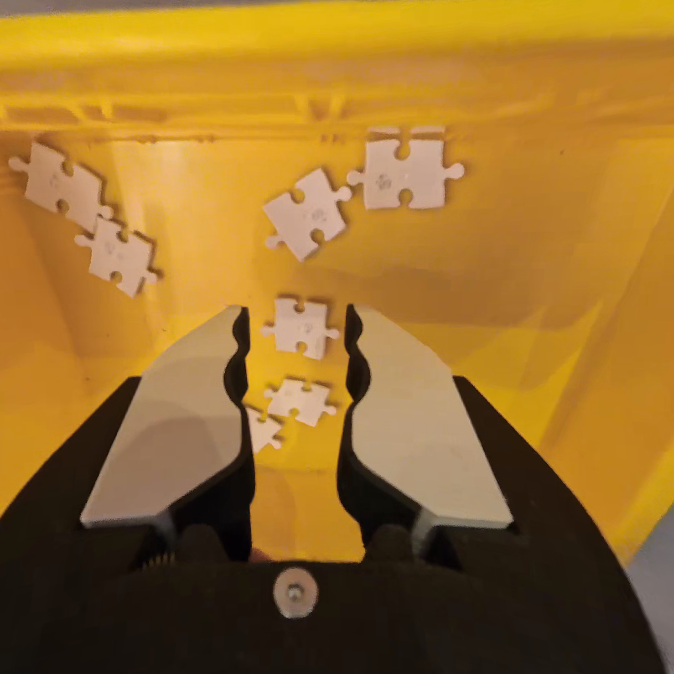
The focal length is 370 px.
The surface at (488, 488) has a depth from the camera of 0.069 metres.
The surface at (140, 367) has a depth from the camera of 0.188 metres.
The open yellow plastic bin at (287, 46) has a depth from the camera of 0.047 metres.
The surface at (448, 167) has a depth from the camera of 0.143 metres.
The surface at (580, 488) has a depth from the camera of 0.198 metres.
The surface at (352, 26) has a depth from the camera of 0.046 metres.
